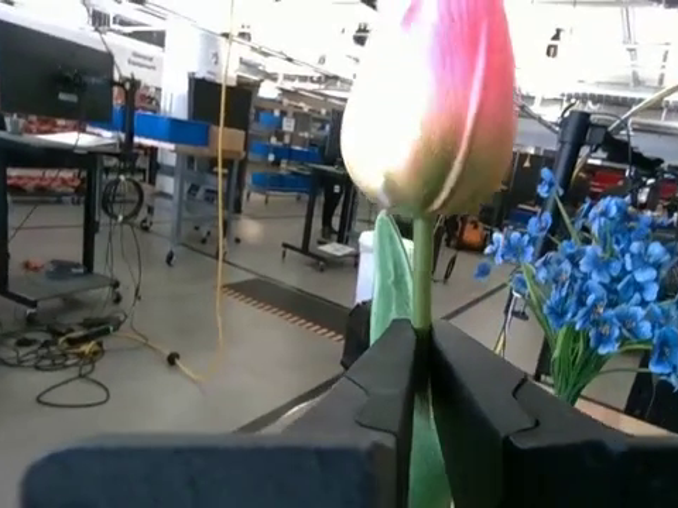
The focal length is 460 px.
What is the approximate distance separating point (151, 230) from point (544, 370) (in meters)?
4.063

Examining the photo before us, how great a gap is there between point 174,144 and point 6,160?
4.330ft

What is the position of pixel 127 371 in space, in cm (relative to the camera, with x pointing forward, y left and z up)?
(231.5, 102.1, -57.6)

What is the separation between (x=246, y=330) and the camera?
2.937 metres

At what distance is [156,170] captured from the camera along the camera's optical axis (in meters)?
5.031

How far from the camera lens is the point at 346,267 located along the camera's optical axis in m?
4.657

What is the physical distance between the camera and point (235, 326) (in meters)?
2.987

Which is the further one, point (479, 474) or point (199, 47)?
point (199, 47)

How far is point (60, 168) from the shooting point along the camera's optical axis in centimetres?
272.7

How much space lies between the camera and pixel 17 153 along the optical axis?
2.561 meters

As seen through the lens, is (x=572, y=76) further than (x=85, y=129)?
Yes

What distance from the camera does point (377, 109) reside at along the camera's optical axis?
0.090m

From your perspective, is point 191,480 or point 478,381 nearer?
point 191,480

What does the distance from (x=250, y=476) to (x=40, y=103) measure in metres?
3.046

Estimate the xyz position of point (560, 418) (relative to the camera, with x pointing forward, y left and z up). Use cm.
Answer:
(5.8, -2.9, -2.2)

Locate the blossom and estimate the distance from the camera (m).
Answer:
(427, 113), 0.084 m

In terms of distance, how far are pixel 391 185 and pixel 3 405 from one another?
7.869 feet

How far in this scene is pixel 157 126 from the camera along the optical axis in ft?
12.210
